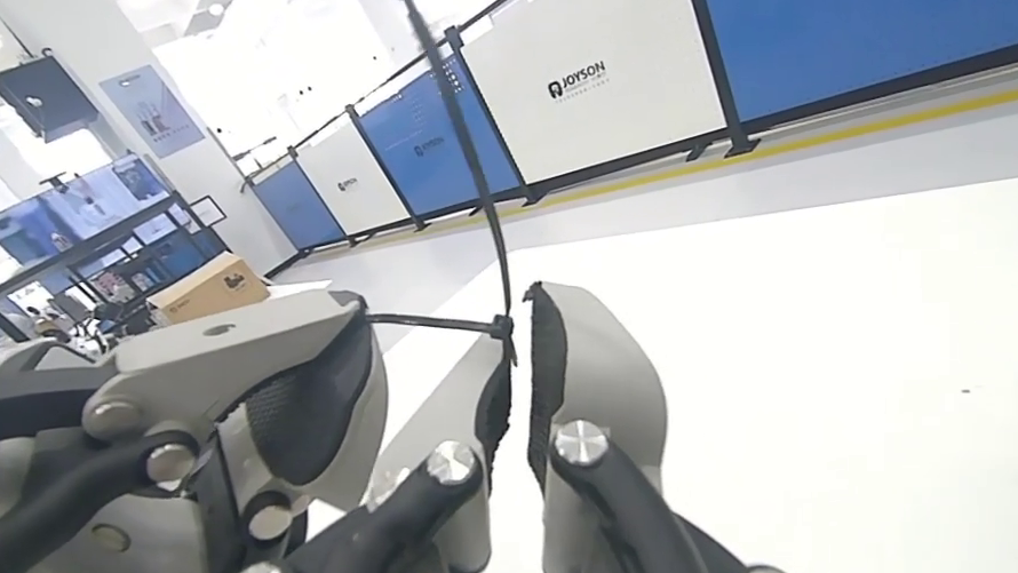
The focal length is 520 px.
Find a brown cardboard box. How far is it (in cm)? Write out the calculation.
Location: (222, 285)
Endpoints: (149, 302), (255, 274)
Apparent span = sqrt((255 - 149)**2 + (302 - 274)**2) = 110 px
Physical span ~ 30.6 cm
Distance = focal length * physical span / apparent span = 520 * 30.6 / 110 = 144.7 cm
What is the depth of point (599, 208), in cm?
243.2
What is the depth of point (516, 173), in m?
3.004
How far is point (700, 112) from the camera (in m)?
2.244
